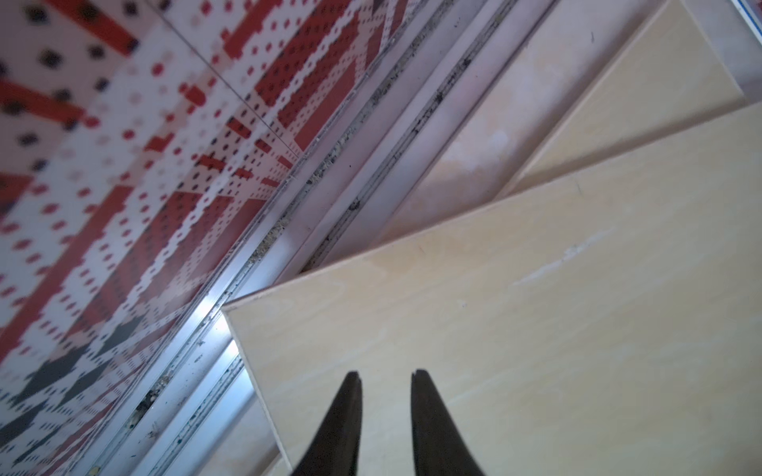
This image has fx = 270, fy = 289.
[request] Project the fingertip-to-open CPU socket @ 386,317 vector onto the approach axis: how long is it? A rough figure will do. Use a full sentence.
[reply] I can't answer that: there isn't an open CPU socket in the photo.
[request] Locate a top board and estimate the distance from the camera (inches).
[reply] 536,330, 8 in
